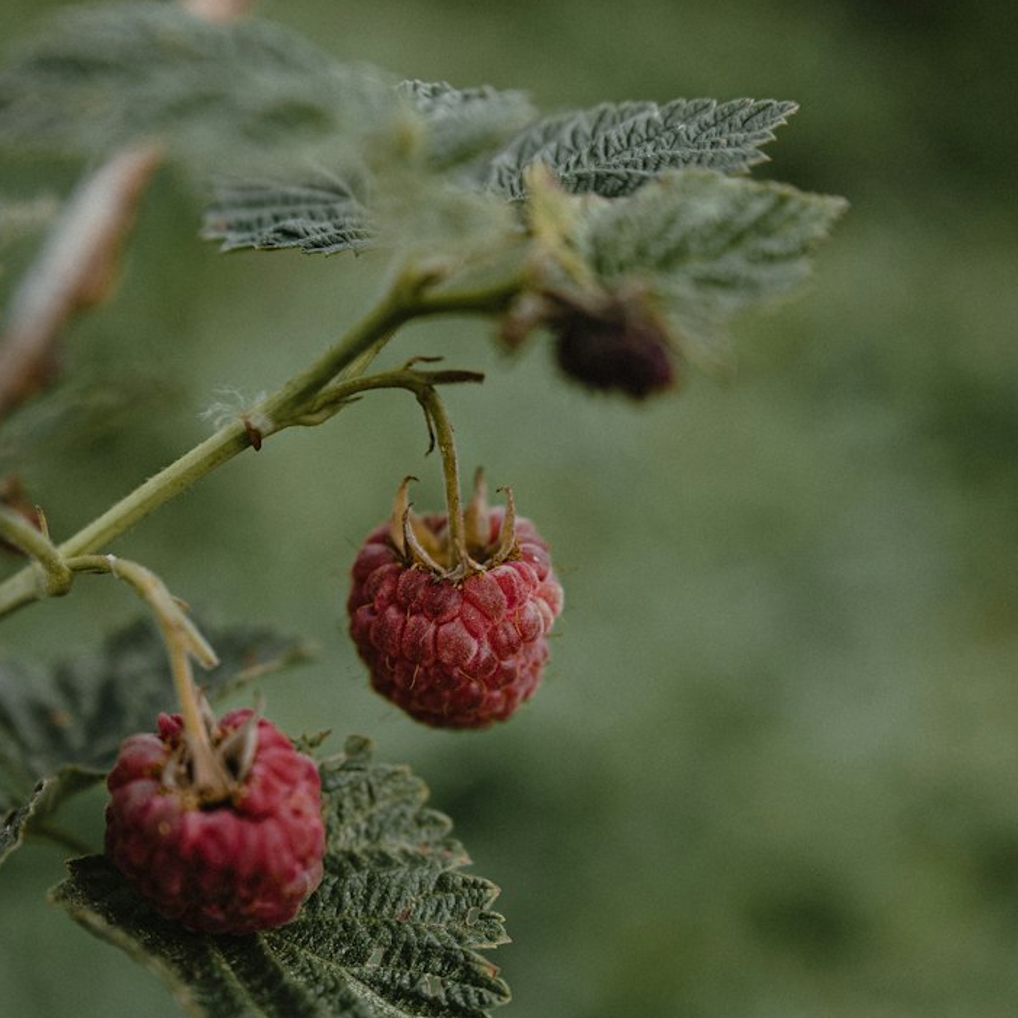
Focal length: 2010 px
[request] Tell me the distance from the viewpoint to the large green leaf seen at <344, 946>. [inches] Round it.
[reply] 7 inches
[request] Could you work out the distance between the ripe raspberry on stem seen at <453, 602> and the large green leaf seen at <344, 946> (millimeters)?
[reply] 32 millimeters
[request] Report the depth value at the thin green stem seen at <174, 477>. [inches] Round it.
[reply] 6 inches
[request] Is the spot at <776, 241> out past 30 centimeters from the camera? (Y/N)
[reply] N
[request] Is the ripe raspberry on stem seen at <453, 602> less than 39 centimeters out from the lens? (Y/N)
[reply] Y
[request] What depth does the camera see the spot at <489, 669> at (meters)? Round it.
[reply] 0.18 meters
